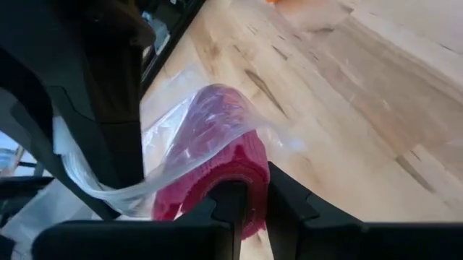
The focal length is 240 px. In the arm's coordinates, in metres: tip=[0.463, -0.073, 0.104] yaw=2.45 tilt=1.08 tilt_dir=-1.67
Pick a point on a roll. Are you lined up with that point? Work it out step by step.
Roll: at (225, 170)
Where the gripper would land if it went straight down: (255, 173)
Offset right in the picture ≈ 0.005 m, ignoring height (the point only appears left of the landing spot because of the viewpoint)
Offset up in the picture ≈ -0.006 m
Picture right, in the arm's axes = (cos(yaw), sin(yaw)) = (cos(2.45), sin(2.45)) = (-0.770, 0.638)
Picture up, in the arm's axes = (-sin(yaw), cos(yaw)) = (-0.638, -0.770)
Move = offset right * picture right + offset up * picture up = 0.005 * (-0.770, 0.638) + (-0.006) * (-0.638, -0.770) = (0.000, 0.008) m
Target = tip + move = (0.463, -0.073) + (0.000, 0.008) = (0.463, -0.065) m
Length of the move = sqrt(0.000^2 + 0.008^2) = 0.008 m
Lined up (within 0.02 m)? 0.008 < 0.02, so yes
